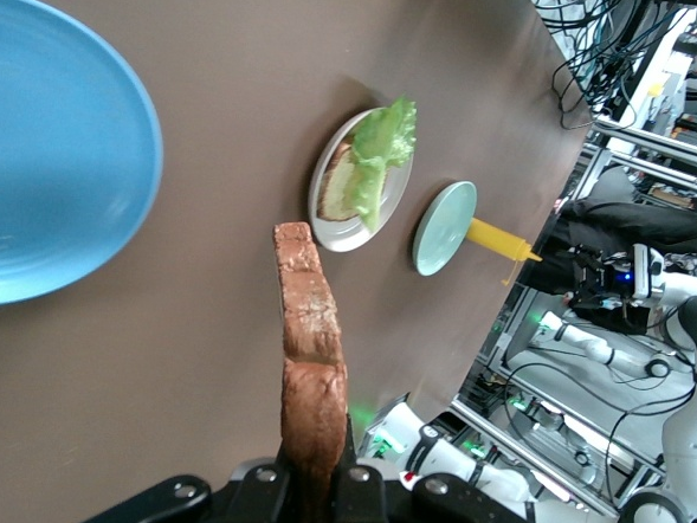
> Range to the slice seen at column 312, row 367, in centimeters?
approx. 12.5 centimeters
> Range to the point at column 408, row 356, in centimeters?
approx. 116.8 centimeters
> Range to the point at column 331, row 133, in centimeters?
approx. 54.8 centimeters
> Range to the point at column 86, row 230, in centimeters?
approx. 35.8 centimeters
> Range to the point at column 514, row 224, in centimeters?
approx. 133.9 centimeters
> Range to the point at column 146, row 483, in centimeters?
approx. 57.9 centimeters
